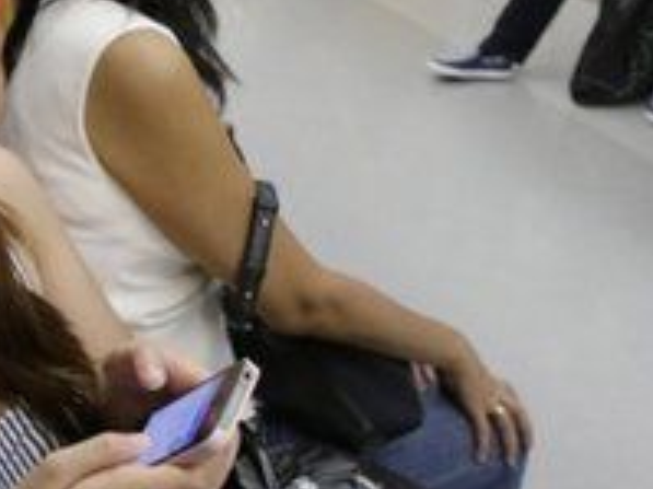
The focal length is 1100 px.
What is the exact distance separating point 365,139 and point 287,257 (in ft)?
7.69

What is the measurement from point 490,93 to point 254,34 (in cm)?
122

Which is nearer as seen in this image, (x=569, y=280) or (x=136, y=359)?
(x=136, y=359)

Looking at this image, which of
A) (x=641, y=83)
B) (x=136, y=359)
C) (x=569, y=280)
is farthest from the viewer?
(x=641, y=83)

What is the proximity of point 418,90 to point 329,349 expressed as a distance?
2779mm

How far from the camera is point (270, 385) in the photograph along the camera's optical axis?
144cm

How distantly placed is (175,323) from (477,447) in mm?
441

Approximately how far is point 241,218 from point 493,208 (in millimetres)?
1979

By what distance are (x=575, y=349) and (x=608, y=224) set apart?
66 cm

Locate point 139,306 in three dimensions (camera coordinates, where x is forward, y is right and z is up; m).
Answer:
(1.46, -0.24, -0.08)

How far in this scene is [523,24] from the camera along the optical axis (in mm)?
4189

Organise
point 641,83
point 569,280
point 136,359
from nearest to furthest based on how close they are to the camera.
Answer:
point 136,359 → point 569,280 → point 641,83

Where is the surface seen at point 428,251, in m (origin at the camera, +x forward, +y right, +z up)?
(3.05, 0.29, -0.02)

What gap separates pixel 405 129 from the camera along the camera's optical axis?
3821 mm

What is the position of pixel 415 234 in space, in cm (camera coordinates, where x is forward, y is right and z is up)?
(314, 26, 3)

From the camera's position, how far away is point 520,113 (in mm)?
3908

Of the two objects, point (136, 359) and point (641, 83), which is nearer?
point (136, 359)

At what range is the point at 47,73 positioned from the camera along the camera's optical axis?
135 centimetres

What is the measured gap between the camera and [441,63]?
13.9 ft

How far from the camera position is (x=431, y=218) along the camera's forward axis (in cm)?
323

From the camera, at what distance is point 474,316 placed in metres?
2.74

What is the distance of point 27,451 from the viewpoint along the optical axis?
3.56 feet
